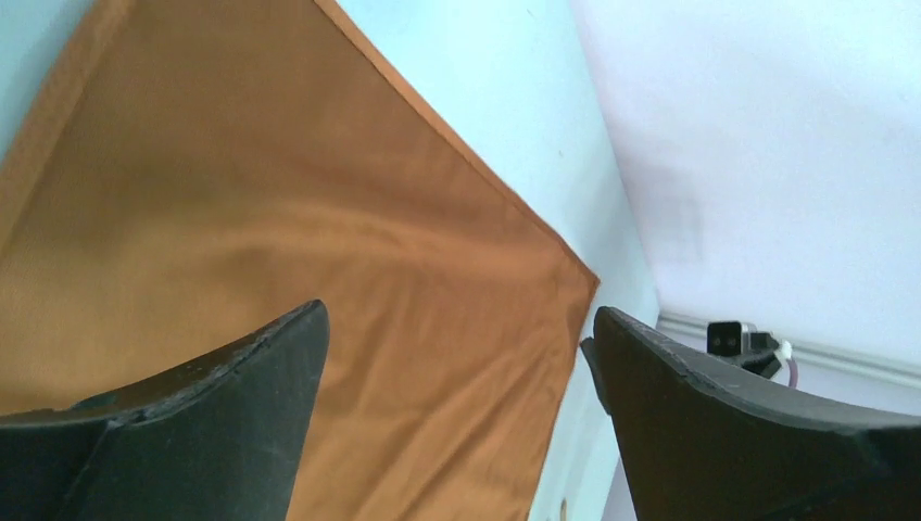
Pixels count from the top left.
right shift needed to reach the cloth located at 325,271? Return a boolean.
false
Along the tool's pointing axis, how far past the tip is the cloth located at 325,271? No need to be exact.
About 5cm.
